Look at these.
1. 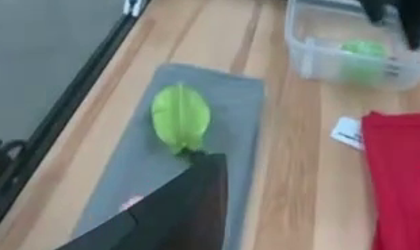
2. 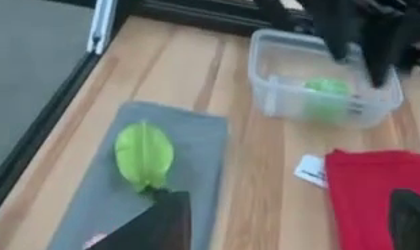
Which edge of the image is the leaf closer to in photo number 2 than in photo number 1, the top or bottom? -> Bottom.
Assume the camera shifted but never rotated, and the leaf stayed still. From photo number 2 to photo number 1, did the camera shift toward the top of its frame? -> No.
